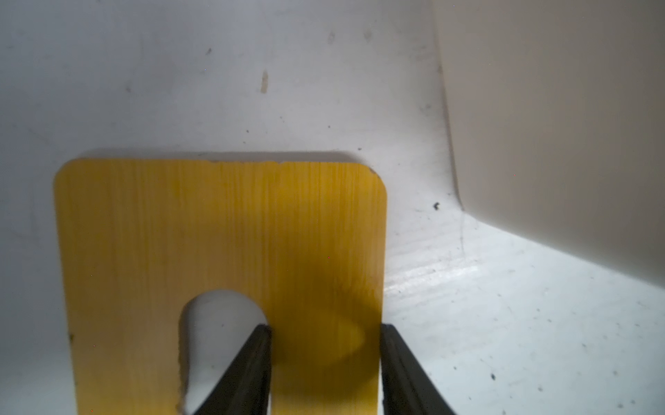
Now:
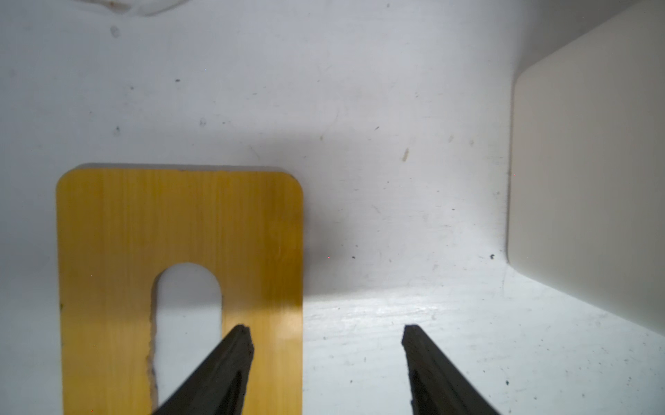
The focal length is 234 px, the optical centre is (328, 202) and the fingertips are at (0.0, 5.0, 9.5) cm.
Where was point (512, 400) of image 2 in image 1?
[504, 398]
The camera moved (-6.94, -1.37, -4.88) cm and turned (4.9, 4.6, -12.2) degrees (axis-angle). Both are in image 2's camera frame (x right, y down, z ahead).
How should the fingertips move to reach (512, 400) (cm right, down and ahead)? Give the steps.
In image 1: (504, 398)
Lens distortion: small
Corrected for the turn = (504, 398) rotated by (-4.9, -4.6, 12.2) degrees = (442, 457)
Shift in x = 442 − 512 = -70 px
Pixels from centre = 442 − 328 = 114 px
Depth = (focal length × move right − pixels from centre × move ahead) ÷ shift = (234 × (-6.94) − 114 × (-4.88)) ÷ (-70) = (-1623.96 − (-556.32)) ÷ (-70) = -1067.64 ÷ (-70) = 15.3 cm
Right of the camera ≈ 12.1 cm
Down from the camera ≈ 12.2 cm
From the fingertips = (right, down, depth) − fingertips = (12.1, 12.2, 15.3) − (0.0, 5.0, 9.5) = (12.1, 7.2, 5.8) cm
Would closing now pinch that exact spot? no
